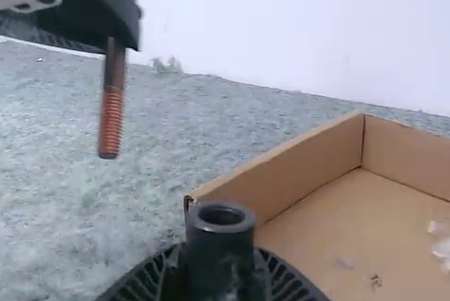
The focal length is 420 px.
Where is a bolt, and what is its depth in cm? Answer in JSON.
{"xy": [110, 91], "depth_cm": 17.1}
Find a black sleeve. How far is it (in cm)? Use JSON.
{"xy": [216, 266], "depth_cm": 10.4}
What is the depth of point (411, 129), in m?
0.26
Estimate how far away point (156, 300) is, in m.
0.09
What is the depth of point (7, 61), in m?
0.56
